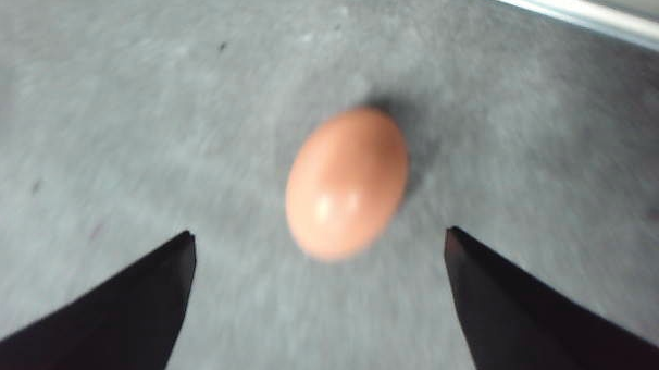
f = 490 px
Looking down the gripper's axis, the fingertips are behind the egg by 2.2 inches.
